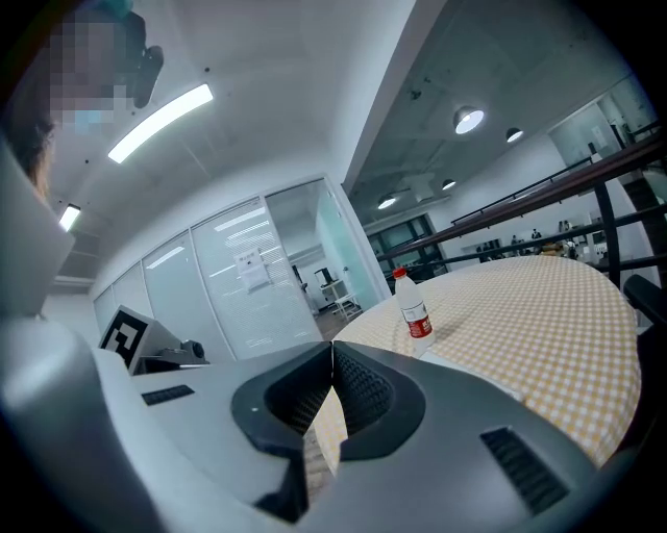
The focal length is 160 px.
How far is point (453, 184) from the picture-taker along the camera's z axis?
13.996 feet

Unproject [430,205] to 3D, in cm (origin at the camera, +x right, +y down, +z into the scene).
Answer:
(376.4, -231.6, 521.7)

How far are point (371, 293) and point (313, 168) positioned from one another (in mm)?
1935

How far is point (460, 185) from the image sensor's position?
170.28 inches

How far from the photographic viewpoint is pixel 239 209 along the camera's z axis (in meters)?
1.817

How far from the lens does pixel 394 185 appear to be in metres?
4.648

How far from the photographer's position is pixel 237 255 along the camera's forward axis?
1.762 m

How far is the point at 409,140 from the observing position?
297.7cm

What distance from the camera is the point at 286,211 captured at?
2517mm

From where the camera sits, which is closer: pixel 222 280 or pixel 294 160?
pixel 222 280

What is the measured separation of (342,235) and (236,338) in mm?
1989

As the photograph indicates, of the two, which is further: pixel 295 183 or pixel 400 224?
pixel 400 224

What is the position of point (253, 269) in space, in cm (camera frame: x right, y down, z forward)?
(-94.6, 3.6, 178.2)

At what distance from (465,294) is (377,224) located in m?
4.940

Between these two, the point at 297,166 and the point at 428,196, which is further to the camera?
the point at 428,196

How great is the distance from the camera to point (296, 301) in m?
1.829

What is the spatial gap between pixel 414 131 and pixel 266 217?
3773 millimetres

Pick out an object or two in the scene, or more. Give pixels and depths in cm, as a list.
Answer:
- phone (447,362): 21.9 cm
- bottle (414,307): 35.9 cm
